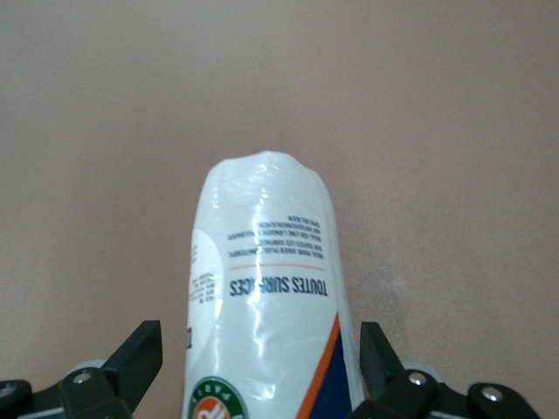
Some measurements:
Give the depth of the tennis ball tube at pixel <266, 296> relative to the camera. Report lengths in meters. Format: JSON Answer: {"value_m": 0.129}
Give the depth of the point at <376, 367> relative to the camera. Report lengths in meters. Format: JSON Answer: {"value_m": 0.127}
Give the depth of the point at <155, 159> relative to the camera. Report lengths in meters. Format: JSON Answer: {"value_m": 0.280}
